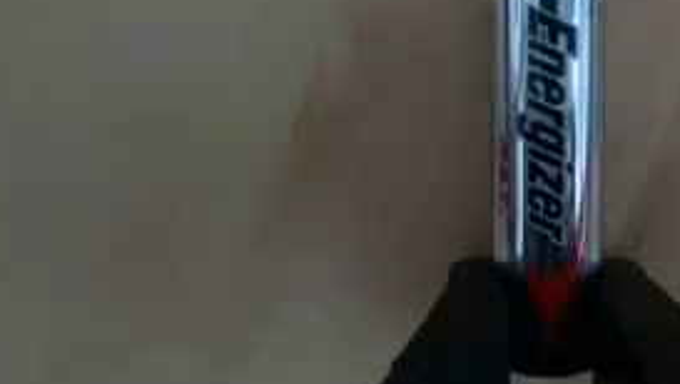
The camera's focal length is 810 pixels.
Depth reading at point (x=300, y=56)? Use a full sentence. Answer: The range from the camera to point (x=300, y=56) is 9.8 centimetres.
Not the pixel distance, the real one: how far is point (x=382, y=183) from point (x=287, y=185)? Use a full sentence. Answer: Point (x=287, y=185) lies at a distance from point (x=382, y=183) of about 1.2 centimetres.
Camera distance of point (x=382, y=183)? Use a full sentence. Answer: From where the picture was taken, point (x=382, y=183) is about 10.0 centimetres away.
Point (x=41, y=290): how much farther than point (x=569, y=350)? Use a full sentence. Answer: Point (x=41, y=290) sits deeper in the scene than point (x=569, y=350), by 2.1 centimetres.
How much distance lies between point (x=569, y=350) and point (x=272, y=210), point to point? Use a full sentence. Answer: Between point (x=569, y=350) and point (x=272, y=210), the distance is 4.0 centimetres.
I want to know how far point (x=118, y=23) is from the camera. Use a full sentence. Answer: Along the camera's viewing axis, point (x=118, y=23) is 10.1 centimetres out.
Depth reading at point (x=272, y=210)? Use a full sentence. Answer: Point (x=272, y=210) lies at roughly 10.3 centimetres from the camera.
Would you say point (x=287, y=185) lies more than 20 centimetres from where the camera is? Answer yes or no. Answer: no
